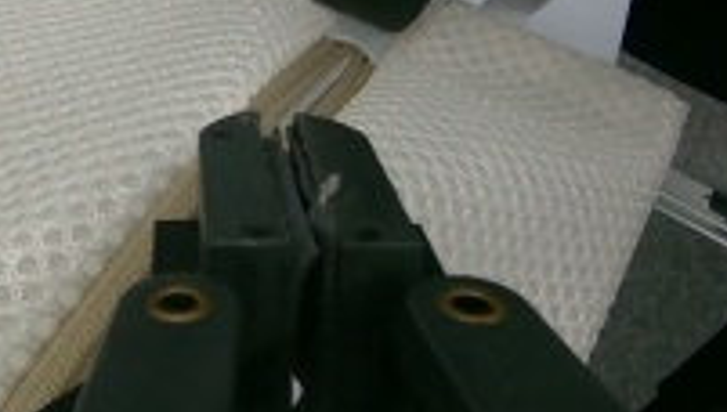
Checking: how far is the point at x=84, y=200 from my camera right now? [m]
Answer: 0.149
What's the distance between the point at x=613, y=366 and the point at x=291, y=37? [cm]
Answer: 96.9
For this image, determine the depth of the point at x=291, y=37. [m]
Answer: 0.185
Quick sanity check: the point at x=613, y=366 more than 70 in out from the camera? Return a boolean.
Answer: false
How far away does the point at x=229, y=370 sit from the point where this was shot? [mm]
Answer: 64
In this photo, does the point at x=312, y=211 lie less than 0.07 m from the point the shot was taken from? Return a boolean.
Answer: false
